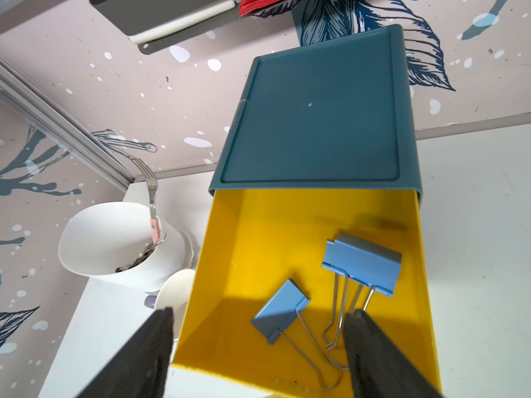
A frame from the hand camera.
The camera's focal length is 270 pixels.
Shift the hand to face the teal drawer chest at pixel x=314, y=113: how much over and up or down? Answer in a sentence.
In the plane perpendicular to the gripper's axis, the tool must move to align with the teal drawer chest at pixel x=314, y=113 by 5.8 centimetres right and 1.6 centimetres up.
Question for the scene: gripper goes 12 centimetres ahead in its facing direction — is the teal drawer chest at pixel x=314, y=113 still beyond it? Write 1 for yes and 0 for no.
1
